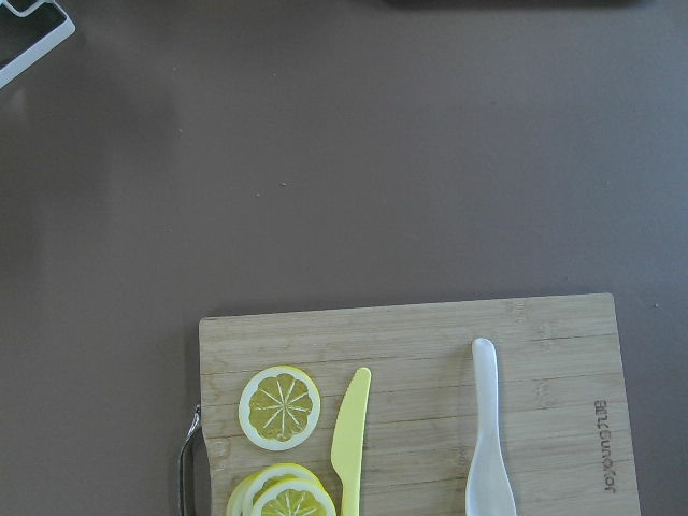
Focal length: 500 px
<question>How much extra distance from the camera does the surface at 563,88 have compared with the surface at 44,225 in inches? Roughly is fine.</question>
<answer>approximately 3 inches</answer>
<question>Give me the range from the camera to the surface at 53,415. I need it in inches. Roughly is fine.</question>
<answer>approximately 14 inches</answer>
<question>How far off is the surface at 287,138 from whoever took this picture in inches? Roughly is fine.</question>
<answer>approximately 16 inches</answer>
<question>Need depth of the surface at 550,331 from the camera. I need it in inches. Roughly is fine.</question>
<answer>approximately 16 inches</answer>
